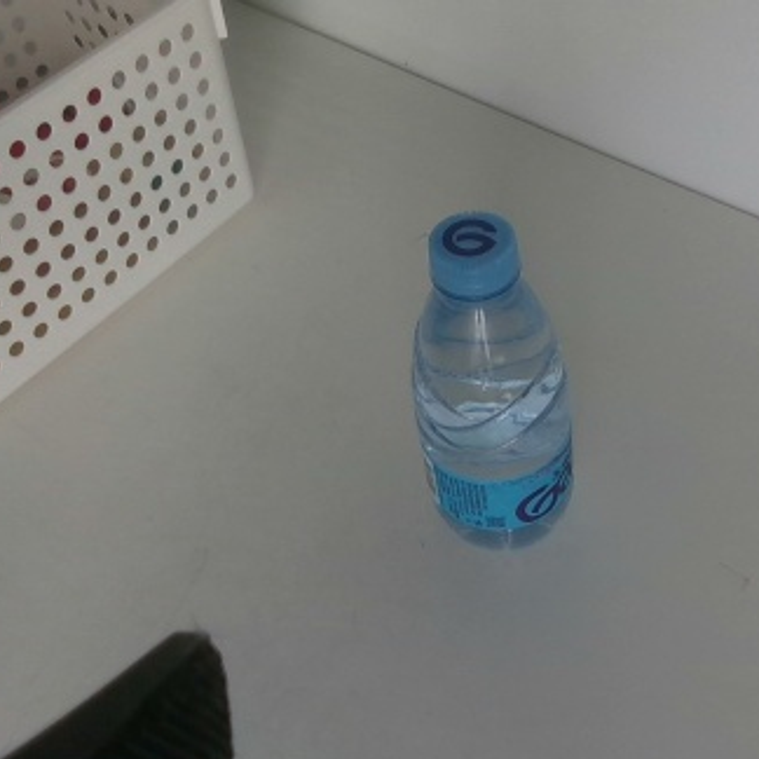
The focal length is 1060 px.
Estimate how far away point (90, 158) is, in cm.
52.6
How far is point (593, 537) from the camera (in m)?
0.490
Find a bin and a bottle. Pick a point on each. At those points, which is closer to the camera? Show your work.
Bin: at (5, 212), depth ≈ 49.7 cm
Bottle: at (497, 387), depth ≈ 40.7 cm
Compare the depths: 40.7 < 49.7
Answer: bottle
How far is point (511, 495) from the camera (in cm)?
44.9
